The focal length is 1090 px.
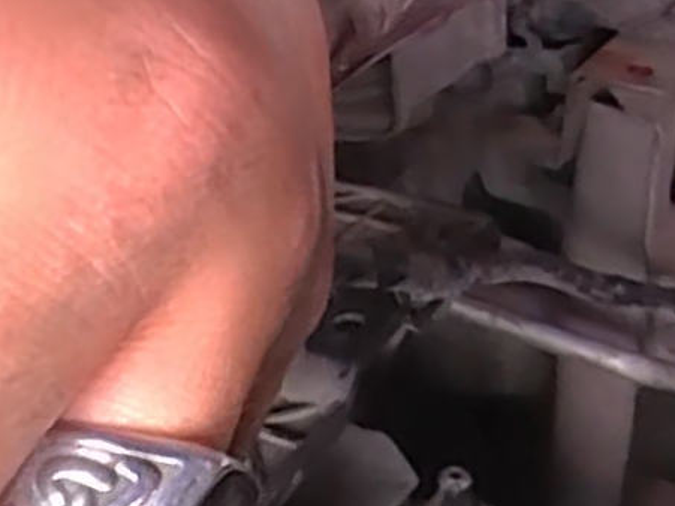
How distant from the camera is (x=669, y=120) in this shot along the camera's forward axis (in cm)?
37.3

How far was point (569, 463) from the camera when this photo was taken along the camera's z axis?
1.601ft

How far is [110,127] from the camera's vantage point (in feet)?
0.31

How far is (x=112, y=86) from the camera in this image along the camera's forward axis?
95mm

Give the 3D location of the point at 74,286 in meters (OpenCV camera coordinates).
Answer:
(-0.022, 0.003, 0.095)

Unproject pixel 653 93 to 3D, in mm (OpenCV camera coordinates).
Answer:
(114, -57, 380)

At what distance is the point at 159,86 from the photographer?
96mm

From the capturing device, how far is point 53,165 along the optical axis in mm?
93

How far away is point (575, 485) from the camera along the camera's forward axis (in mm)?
488

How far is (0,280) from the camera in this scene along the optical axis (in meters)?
0.09

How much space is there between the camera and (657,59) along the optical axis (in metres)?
0.40

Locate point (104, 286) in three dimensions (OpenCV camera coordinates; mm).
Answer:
(-19, 3, 96)
